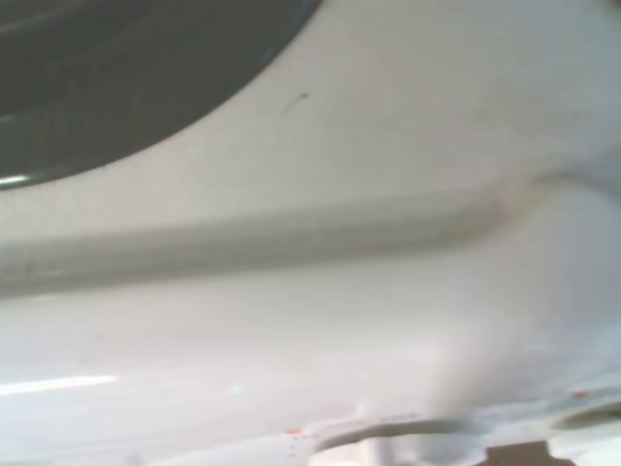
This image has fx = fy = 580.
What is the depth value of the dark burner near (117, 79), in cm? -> roughly 12.1cm
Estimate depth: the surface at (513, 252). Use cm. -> roughly 11.2cm
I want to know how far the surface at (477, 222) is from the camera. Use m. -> roughly 0.118m
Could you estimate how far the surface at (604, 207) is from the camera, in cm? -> roughly 11.2cm
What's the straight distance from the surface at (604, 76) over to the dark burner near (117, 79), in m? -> roughly 0.103m
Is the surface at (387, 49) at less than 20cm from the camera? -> yes
